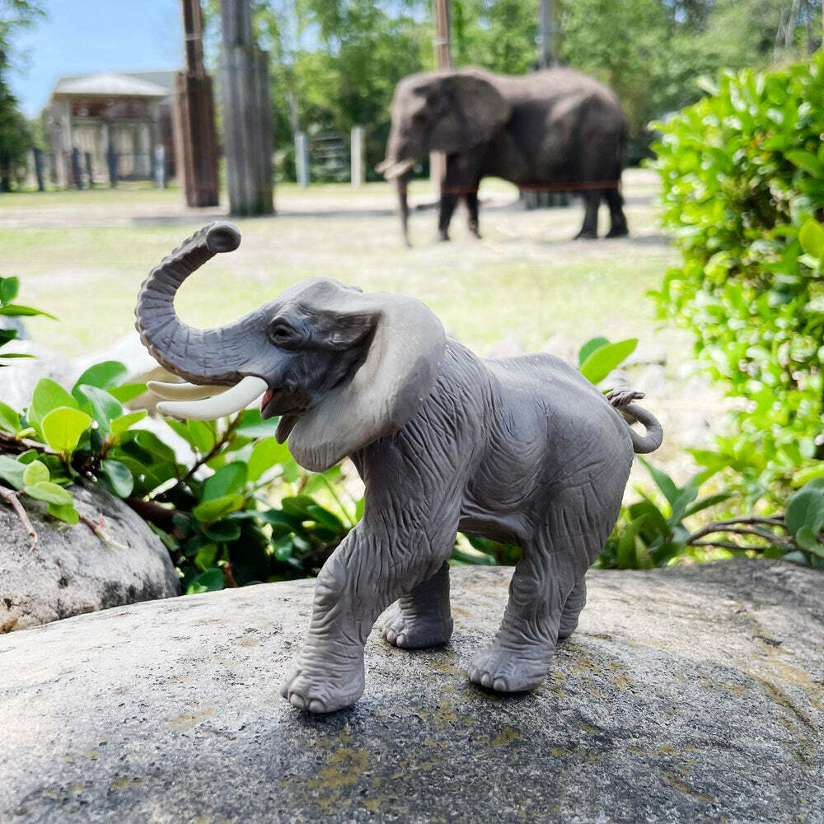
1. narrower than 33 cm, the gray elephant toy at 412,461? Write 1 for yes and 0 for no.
1
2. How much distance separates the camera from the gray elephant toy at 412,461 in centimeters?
The distance between the lens and the gray elephant toy at 412,461 is 45.1 cm.
